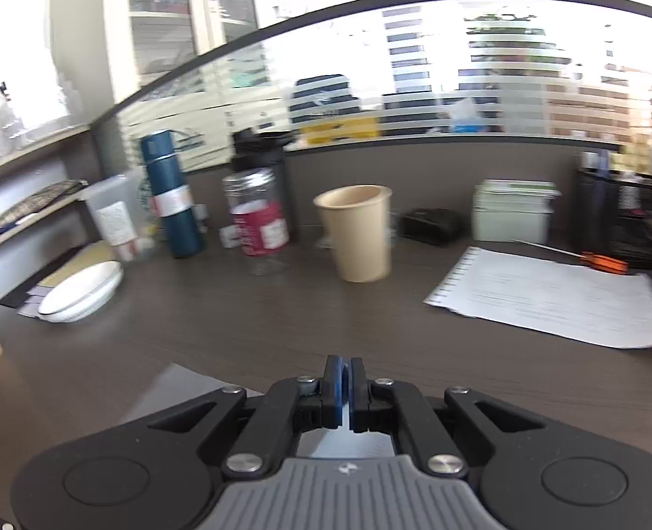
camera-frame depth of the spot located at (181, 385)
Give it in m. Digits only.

0.279

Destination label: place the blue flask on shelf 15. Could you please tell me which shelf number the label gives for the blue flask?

The label gives shelf 15.

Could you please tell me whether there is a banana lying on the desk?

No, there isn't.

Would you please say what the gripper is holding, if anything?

Nothing; it's empty.

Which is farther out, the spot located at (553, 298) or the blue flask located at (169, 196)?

blue flask

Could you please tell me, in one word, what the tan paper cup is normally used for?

Drinking

